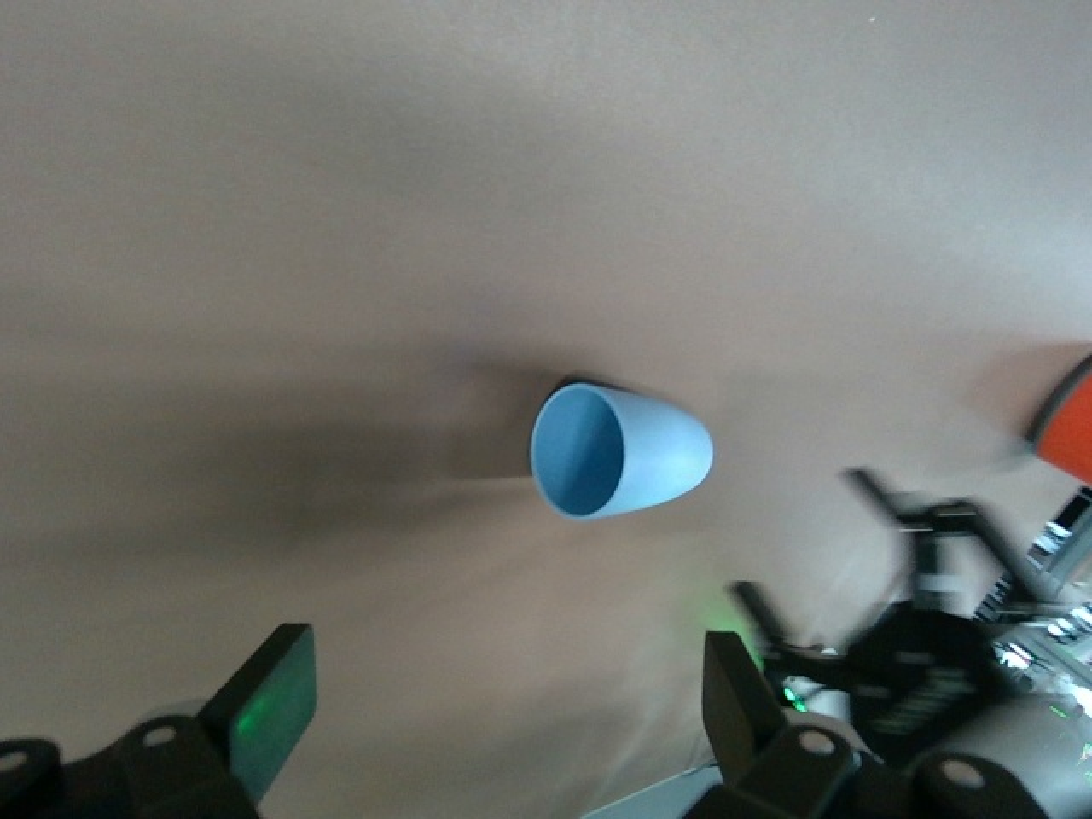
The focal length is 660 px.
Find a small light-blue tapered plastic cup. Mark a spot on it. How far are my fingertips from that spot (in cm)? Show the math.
Where the fingertips would meet: at (509, 666), depth ≈ 16.4 cm
Small light-blue tapered plastic cup: at (586, 451), depth ≈ 40.9 cm
Forward = object depth - fingertip depth = 40.9 - 16.4 = 24.5 cm
Right of the fingertips ≈ 3.2 cm
Down from the fingertips ≈ -4.1 cm
Distance = sqrt(forward^2 + right^2 + down^2) = sqrt(24.5^2 + 3.2^2 + (-4.1)^2) = 25.0 cm
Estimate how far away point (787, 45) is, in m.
0.349
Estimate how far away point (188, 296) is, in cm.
26.2
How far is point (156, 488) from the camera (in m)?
0.300
